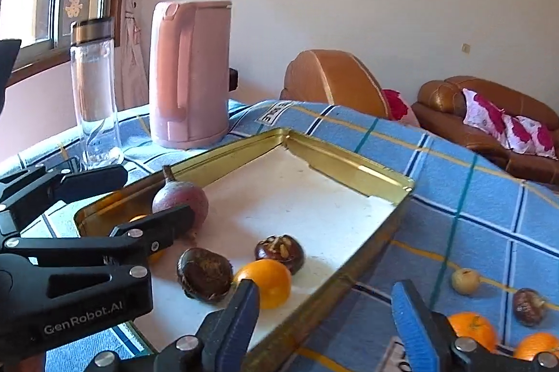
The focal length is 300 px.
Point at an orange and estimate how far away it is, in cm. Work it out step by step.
Location: (271, 276)
Opposite edges: (248, 263), (286, 300)
Span in the image = √((286 − 248)² + (300 − 263)²) = 53 px
Actual span ≈ 3.7 cm
Distance from the camera = focal length × actual span / span in the image = 300 × 3.7 / 53 = 20.9 cm
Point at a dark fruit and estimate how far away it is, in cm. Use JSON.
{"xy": [204, 274], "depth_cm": 18.9}
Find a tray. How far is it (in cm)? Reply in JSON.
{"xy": [292, 183], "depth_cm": 35.0}
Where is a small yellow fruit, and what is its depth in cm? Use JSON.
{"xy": [466, 280], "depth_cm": 24.2}
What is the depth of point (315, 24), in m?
2.067
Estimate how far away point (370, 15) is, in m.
2.060
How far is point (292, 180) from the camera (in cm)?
35.4
